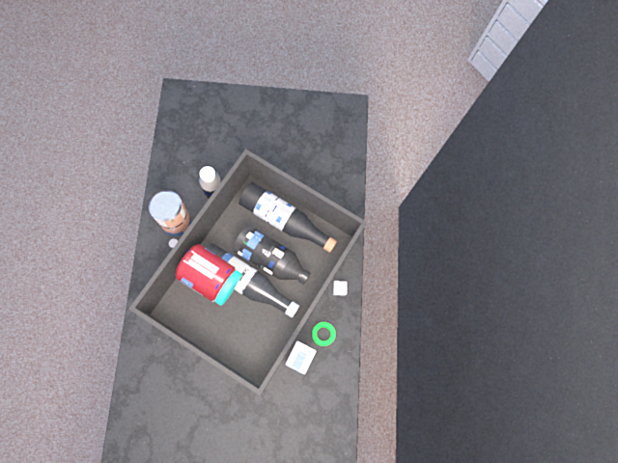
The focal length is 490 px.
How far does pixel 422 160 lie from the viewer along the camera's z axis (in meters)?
2.125

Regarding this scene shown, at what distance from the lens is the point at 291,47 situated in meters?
2.243

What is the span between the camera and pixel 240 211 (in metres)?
1.126

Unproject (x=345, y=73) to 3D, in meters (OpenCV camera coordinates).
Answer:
(0.164, -0.714, 2.221)

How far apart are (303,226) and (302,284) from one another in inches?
4.93

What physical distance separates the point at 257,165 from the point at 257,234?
151 mm

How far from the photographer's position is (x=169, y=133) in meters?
1.172

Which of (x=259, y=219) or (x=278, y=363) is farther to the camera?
(x=259, y=219)

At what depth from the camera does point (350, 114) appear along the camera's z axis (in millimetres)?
1212

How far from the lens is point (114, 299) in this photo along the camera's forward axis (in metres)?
1.897

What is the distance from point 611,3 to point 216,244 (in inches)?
32.95

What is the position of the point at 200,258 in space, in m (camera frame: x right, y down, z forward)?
(-0.212, 0.052, 0.957)

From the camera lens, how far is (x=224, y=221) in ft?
3.667

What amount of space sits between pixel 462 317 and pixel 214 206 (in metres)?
0.667

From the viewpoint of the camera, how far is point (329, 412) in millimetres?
1022

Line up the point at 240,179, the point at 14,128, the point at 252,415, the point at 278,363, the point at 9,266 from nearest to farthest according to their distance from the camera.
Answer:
the point at 278,363 < the point at 252,415 < the point at 240,179 < the point at 9,266 < the point at 14,128

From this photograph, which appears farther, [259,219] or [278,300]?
[259,219]
